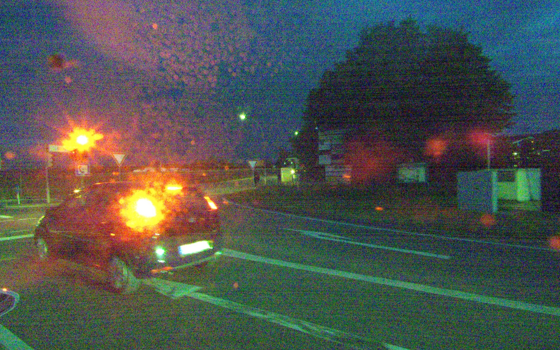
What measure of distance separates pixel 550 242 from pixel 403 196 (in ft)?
44.3

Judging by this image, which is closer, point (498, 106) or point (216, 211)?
point (216, 211)

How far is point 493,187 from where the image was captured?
38.9 ft

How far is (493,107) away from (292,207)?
13.8 metres

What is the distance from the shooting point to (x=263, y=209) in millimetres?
14368

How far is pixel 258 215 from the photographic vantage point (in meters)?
12.2

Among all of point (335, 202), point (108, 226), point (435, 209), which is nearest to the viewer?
point (108, 226)

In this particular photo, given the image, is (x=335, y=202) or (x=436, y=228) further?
(x=335, y=202)

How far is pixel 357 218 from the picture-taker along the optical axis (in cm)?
1065

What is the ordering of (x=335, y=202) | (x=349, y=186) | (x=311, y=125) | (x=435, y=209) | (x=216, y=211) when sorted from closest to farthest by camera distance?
(x=216, y=211) → (x=435, y=209) → (x=335, y=202) → (x=349, y=186) → (x=311, y=125)

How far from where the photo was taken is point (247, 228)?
911cm

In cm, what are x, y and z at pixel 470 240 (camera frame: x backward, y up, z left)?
(-735, -159, -477)

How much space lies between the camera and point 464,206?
12902 mm

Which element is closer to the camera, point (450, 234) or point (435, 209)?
point (450, 234)

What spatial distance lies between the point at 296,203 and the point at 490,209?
28.2 feet

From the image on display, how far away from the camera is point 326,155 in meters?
27.5

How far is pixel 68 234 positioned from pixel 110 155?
12027 millimetres

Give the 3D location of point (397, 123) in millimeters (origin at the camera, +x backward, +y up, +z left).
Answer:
(-21432, 3575, -8565)

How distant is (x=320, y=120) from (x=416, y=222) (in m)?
20.4

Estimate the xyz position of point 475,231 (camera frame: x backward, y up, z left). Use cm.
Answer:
(-790, -148, -529)

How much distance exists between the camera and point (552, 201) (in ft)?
36.1

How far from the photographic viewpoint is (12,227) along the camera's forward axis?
9.48m

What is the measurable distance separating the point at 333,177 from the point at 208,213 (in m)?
23.4
